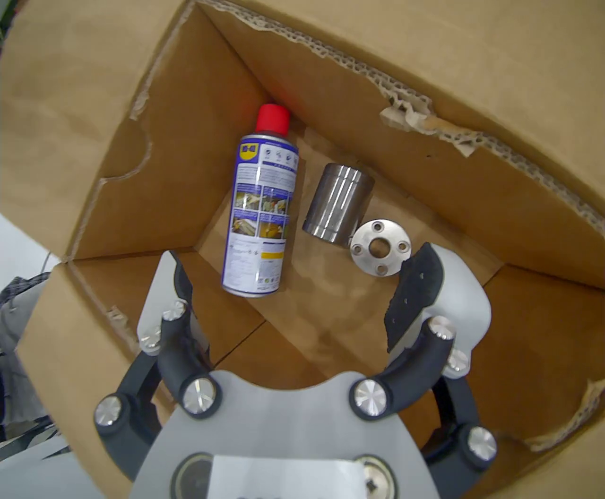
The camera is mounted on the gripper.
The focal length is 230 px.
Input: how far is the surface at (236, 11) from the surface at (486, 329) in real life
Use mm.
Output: 188 mm
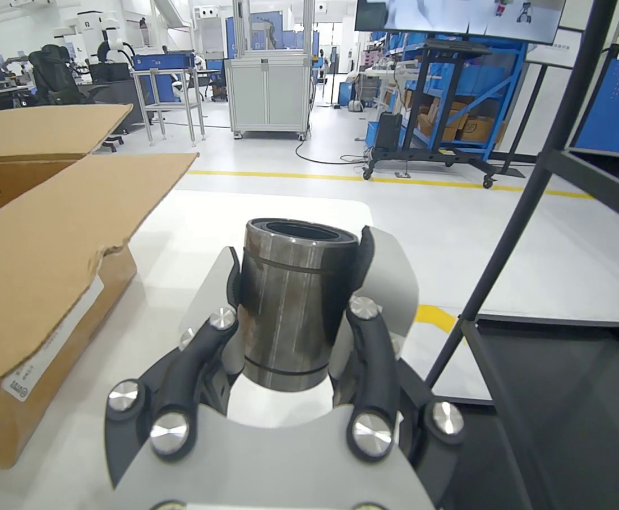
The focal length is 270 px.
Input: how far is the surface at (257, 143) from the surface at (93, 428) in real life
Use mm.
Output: 3431 mm
